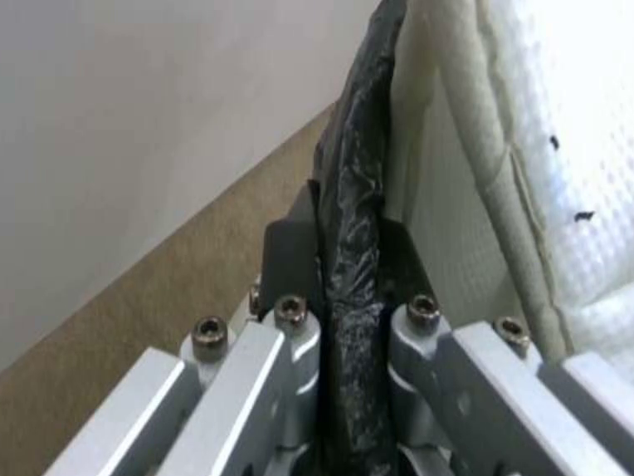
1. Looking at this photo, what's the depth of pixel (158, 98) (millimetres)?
381 mm.
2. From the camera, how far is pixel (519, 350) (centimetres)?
8.6 cm.
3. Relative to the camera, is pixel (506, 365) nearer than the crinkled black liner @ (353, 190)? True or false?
True.
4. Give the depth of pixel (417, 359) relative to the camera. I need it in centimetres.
8.9 cm.
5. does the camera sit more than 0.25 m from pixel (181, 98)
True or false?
True.
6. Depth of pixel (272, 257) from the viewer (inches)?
4.2 in.
